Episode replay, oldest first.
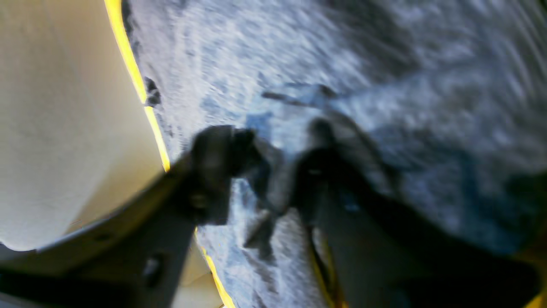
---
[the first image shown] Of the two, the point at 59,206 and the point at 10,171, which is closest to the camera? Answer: point at 10,171
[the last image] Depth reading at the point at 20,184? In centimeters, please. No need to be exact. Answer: 51
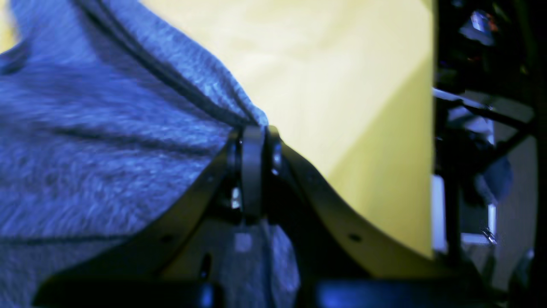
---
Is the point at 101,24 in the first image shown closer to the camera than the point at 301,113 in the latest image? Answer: No
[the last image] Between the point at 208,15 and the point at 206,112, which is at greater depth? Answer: point at 208,15
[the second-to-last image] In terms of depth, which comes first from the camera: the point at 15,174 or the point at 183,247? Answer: point at 183,247
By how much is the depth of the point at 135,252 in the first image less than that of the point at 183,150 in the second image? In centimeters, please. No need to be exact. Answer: 10
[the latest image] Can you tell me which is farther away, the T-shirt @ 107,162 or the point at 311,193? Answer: T-shirt @ 107,162
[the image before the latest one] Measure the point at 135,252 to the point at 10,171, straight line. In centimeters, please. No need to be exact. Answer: 66
